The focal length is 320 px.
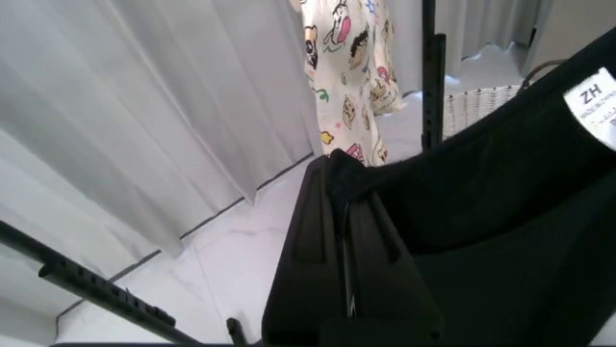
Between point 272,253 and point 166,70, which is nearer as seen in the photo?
point 166,70

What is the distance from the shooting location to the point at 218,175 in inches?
50.65

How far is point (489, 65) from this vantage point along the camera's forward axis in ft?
5.204

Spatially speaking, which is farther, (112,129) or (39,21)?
(112,129)

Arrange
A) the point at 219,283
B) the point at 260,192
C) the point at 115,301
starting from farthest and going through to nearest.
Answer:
the point at 260,192 → the point at 219,283 → the point at 115,301

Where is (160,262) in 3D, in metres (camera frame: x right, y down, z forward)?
(-0.602, 0.361, 1.285)

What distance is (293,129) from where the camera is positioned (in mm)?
1361

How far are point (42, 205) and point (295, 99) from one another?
0.952 metres

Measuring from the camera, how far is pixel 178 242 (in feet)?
4.216

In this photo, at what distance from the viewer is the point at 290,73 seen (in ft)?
3.984

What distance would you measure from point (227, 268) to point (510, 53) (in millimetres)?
1738

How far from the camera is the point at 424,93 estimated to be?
0.631 meters

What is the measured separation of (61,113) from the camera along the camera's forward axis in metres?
0.887

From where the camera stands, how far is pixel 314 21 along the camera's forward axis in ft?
0.943

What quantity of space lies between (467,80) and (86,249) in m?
1.851

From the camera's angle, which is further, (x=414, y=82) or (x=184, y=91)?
(x=414, y=82)

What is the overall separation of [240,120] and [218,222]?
0.451 m

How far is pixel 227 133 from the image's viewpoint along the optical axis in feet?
3.953

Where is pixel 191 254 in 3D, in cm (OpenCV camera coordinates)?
(-46.9, 32.5, 127.3)

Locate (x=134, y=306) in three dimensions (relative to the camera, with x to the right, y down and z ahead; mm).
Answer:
(-297, 228, 536)

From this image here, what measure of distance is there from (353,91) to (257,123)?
86.9 centimetres

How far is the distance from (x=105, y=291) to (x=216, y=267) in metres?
0.731

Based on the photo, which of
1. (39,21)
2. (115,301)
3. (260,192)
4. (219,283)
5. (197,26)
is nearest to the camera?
(115,301)
